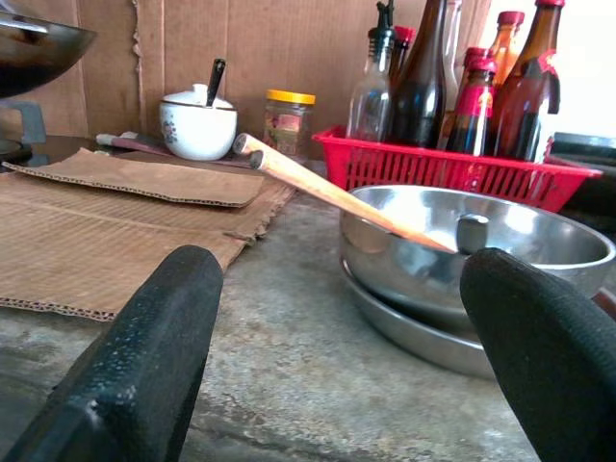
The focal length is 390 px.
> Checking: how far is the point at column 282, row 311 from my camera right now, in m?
0.234
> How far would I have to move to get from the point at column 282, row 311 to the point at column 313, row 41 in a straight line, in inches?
20.3
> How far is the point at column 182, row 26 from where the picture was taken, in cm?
64.6
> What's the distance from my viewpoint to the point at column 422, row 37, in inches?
17.8
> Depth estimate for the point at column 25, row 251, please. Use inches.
10.0
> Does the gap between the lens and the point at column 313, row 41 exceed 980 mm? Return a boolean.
False
